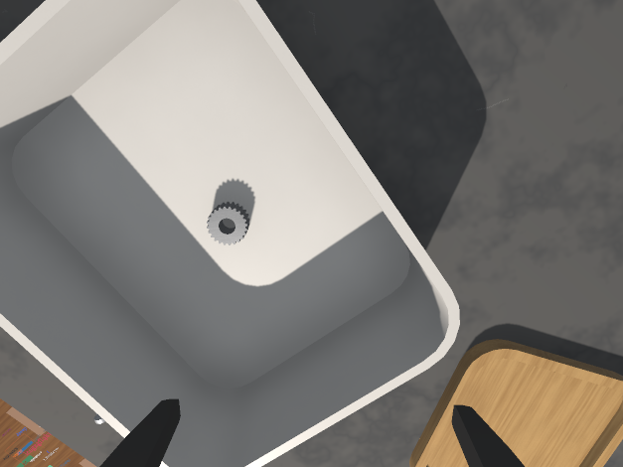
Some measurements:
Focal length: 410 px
### Check whether the gear located at (222,229) lies at a greater depth than the tray located at (529,410). True or false?
false

### Say the depth of the bin located at (140,256). No need to be exact.
~266 mm

### Work out how far pixel (199,9) is from the camera's viewpoint. No need to be exact.
~223 mm

### Where along the depth axis is pixel (446,21), counting from the camera? No need to be exact.
~230 mm

### What depth would a depth sensor at the camera report for pixel (411,21)? No need to be exact.
~229 mm

### Is the gap between the camera and pixel (411,286) smaller than 100 mm? True or false?
false

### From the camera's point of view, how much farther is pixel (222,370) than pixel (324,387)? No need to be exact.
~55 mm

